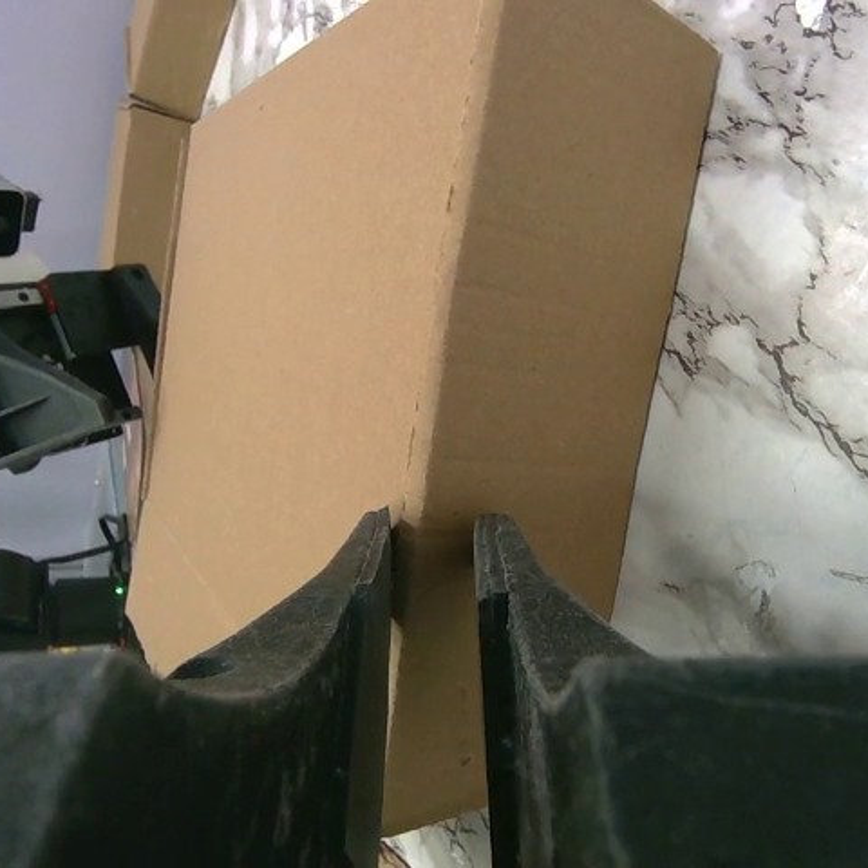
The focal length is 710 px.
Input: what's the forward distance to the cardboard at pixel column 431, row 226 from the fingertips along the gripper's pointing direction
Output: 1.6 in ahead.
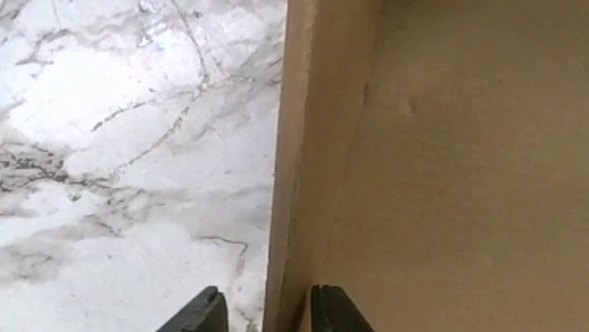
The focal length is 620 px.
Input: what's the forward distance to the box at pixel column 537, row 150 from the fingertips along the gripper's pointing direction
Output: 1.4 in ahead.
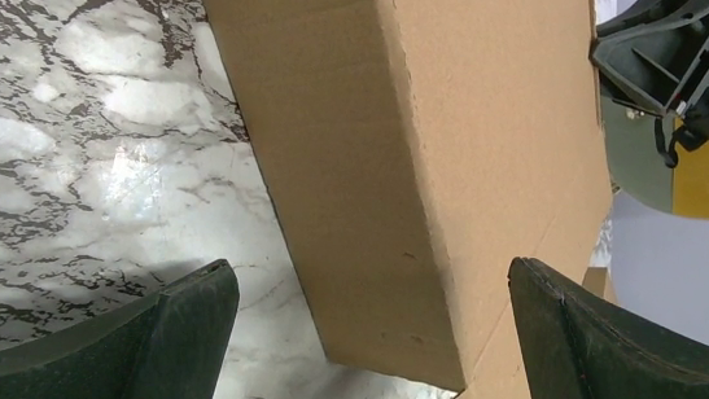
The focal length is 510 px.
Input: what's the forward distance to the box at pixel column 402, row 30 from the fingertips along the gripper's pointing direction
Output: 1.4 in ahead.
